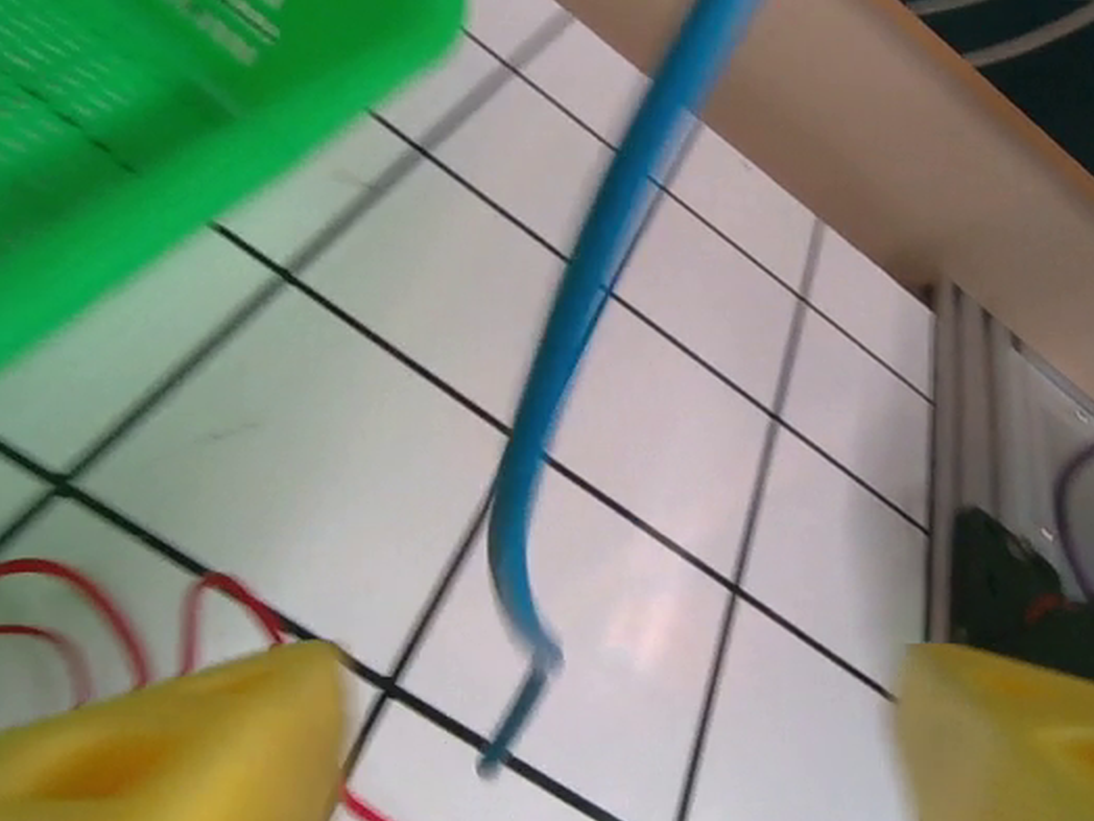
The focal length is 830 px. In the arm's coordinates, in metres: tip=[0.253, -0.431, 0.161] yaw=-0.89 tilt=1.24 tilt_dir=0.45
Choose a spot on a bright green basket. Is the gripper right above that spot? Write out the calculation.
Bright green basket: at (161, 36)
Spot straight below the gripper: below the picture
Gap right in the picture ≈ -0.111 m
Gap up in the picture ≈ 0.251 m
Picture right, in the arm's axes = (cos(yaw), sin(yaw)) = (cos(-0.89), sin(-0.89)) = (0.629, -0.777)
Picture up, in the arm's axes = (-sin(yaw), cos(yaw)) = (0.777, 0.629)
Move = gap right × picture right + gap up × picture up = -0.111 × (0.629, -0.777) + 0.251 × (0.777, 0.629) = (0.125, 0.244) m
New position = tip + move = (0.253, -0.431) + (0.125, 0.244) = (0.378, -0.187) m
Distance to move = √(0.125² + 0.244²) = 0.274 m
Lined up (within 0.02 m)? 0.274 ≥ 0.02, so no
